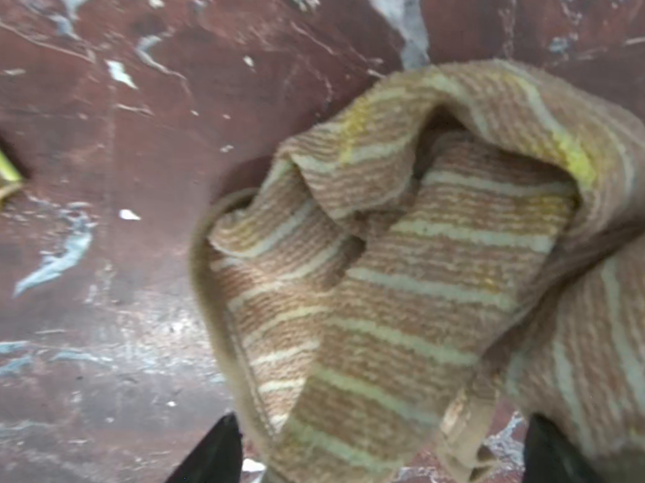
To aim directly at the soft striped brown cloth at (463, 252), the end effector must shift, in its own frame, up.
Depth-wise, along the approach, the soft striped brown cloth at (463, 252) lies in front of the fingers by 1.8 centimeters.
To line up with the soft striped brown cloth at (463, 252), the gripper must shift right.
